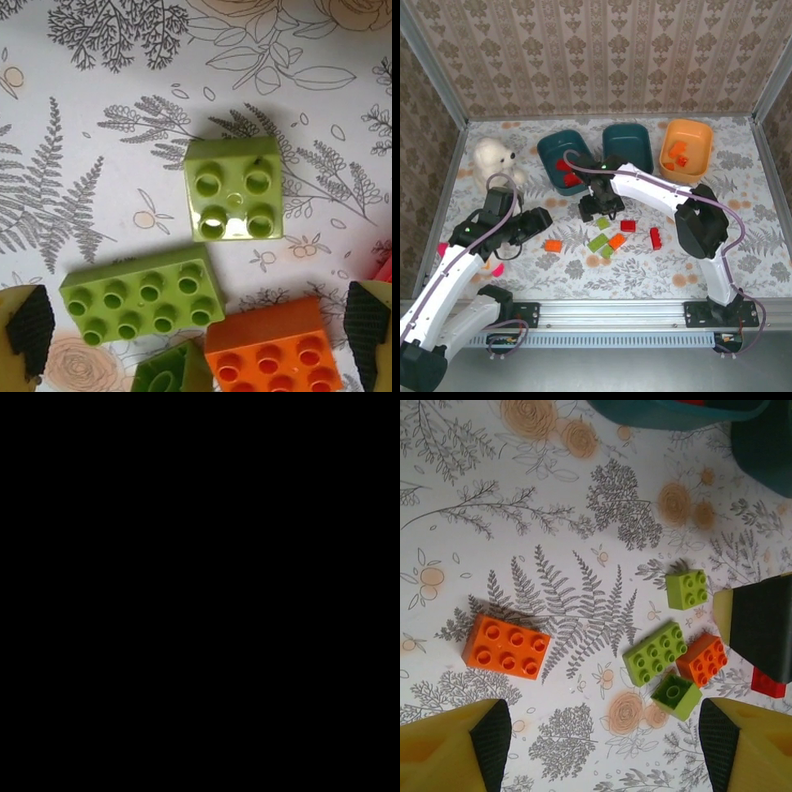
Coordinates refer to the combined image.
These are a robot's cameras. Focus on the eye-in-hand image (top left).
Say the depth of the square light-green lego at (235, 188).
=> Roughly 13.9 centimeters.
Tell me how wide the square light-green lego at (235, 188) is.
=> About 3.2 centimeters.
